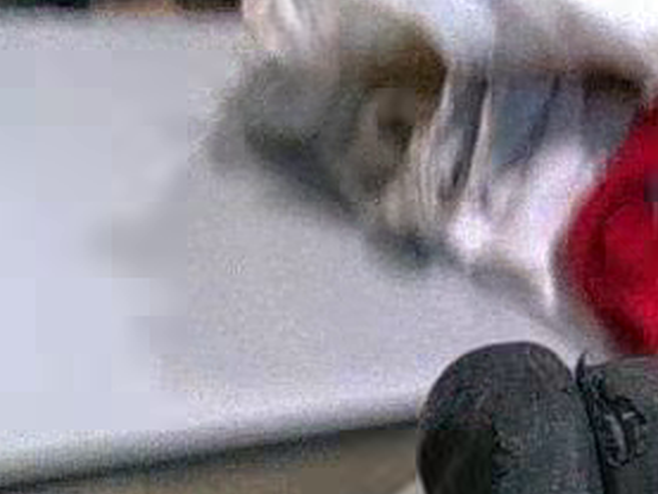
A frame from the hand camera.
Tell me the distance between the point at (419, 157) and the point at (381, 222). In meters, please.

About 0.057m apart.

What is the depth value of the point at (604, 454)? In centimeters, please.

Somewhere near 7.1cm.

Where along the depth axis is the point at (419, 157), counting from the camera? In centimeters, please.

About 48.3cm.

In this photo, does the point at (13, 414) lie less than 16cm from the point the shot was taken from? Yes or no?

No

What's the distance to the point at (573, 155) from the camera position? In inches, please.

It's 19.1in away.

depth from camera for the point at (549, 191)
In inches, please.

The depth is 18.8in.

